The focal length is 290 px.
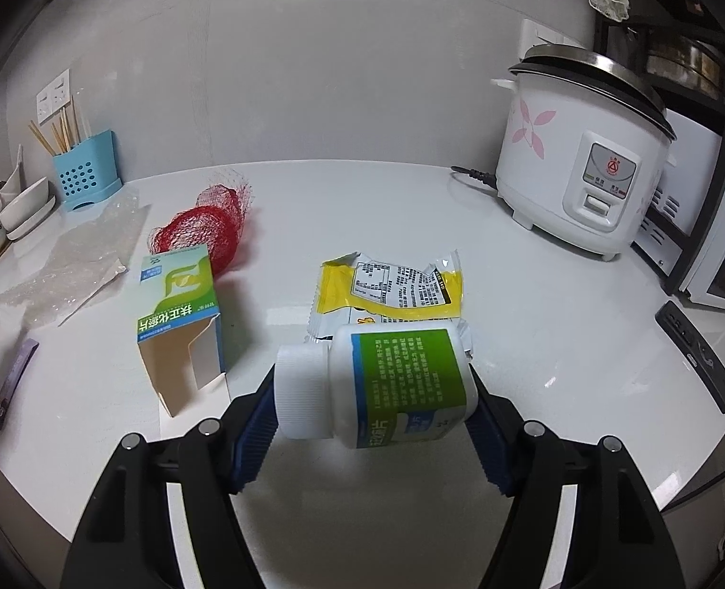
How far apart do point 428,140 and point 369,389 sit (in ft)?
1.540

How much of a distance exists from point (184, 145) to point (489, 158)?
558mm

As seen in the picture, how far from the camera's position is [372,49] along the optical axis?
1.086 feet

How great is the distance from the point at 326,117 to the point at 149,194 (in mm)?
321

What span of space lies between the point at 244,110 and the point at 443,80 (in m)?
0.327

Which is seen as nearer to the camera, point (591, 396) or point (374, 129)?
point (591, 396)

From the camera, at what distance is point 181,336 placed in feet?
0.394

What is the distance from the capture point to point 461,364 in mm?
93

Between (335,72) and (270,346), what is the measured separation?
0.418 metres

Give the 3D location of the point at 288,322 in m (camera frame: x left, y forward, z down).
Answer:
(0.049, 0.189, 0.018)

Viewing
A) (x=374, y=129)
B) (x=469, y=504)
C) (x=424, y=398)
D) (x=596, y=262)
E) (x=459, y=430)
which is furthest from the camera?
(x=374, y=129)

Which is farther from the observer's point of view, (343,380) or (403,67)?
(403,67)

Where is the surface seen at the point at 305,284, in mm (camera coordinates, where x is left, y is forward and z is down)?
(43, 218, -8)

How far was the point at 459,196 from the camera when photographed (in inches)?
14.72

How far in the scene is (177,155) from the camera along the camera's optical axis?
42.0 cm

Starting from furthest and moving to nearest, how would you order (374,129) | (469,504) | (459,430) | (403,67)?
(374,129) > (403,67) > (459,430) > (469,504)

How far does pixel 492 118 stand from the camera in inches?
15.85

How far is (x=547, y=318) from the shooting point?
0.202 m

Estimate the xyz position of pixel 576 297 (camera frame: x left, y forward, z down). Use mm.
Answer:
(-204, 225, 3)

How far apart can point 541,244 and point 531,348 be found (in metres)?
0.175

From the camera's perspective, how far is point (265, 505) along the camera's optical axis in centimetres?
10.3

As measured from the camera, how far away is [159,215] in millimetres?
308

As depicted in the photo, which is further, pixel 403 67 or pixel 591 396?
pixel 403 67
